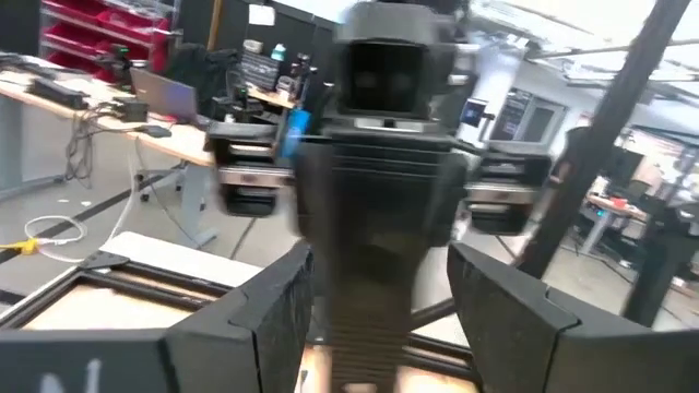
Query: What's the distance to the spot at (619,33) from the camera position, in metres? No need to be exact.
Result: Around 4.2 m
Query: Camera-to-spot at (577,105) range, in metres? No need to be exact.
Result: Around 4.5 m
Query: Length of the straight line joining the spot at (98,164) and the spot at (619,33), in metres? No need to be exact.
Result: Around 5.8 m
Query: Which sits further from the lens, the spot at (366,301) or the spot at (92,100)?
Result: The spot at (92,100)
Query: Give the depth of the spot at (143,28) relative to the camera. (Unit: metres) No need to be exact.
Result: Around 4.2 m
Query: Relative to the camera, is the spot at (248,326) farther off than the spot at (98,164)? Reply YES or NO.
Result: NO
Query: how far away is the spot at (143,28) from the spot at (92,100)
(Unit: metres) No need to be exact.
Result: Around 3.1 m
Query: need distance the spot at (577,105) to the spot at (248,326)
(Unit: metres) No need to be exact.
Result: Around 5.4 m
